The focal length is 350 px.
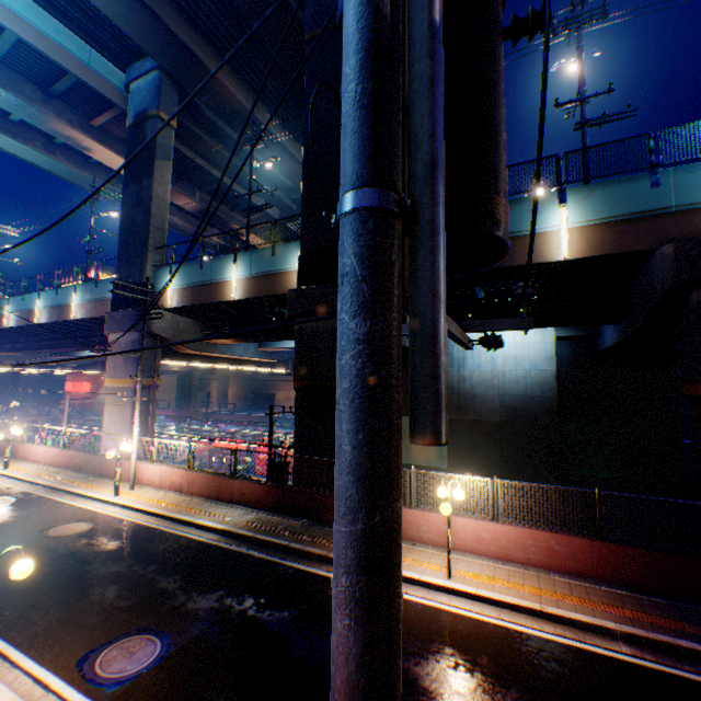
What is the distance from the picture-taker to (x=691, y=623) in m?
7.39

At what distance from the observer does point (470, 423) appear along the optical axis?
21.2 meters

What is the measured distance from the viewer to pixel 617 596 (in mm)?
8344

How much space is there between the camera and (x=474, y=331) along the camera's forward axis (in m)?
2.79

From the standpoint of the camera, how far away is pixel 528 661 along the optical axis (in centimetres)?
660

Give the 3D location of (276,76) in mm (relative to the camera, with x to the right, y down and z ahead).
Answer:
(-5053, -18751, 23953)

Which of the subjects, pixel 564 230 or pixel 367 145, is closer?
pixel 367 145

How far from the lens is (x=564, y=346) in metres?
21.3

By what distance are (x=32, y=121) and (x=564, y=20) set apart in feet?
107

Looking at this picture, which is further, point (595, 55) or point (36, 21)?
point (36, 21)

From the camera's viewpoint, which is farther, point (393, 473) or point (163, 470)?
point (163, 470)

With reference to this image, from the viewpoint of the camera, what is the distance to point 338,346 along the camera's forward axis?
1.07 m

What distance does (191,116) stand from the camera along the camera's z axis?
2514 cm

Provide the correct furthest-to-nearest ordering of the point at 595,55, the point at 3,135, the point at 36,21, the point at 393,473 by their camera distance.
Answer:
the point at 3,135 → the point at 36,21 → the point at 595,55 → the point at 393,473

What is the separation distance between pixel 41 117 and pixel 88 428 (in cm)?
3737

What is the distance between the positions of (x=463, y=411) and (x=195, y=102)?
2732cm

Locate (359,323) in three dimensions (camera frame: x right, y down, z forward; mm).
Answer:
(27, -78, 1023)

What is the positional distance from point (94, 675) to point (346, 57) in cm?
942

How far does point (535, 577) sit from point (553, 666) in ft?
9.29

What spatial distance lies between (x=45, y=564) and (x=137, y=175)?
71.2 ft

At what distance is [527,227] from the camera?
1266 cm

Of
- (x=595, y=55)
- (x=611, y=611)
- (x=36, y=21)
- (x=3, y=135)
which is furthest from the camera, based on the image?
(x=3, y=135)

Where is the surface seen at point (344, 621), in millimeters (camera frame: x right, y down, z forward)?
(-16, 741, 958)
